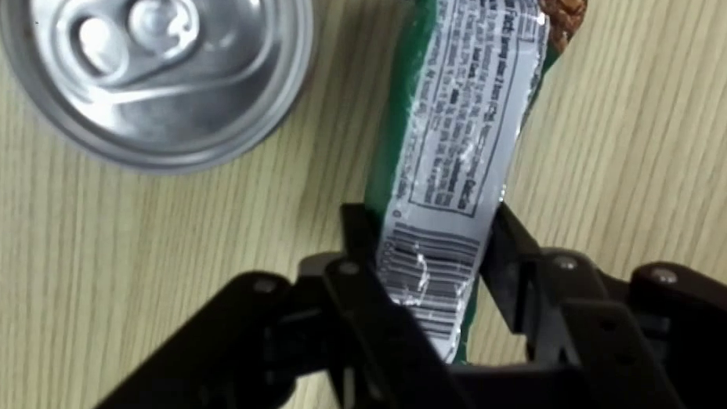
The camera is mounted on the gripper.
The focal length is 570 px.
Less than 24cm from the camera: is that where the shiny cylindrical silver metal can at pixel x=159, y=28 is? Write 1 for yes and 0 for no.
1
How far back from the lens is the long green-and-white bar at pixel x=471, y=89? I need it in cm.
14.4cm.
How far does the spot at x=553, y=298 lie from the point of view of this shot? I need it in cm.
11.5cm.
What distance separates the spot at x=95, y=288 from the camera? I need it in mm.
215mm.
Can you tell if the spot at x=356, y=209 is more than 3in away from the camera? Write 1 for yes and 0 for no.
1
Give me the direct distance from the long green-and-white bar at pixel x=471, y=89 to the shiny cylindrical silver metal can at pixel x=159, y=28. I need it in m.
0.078m.
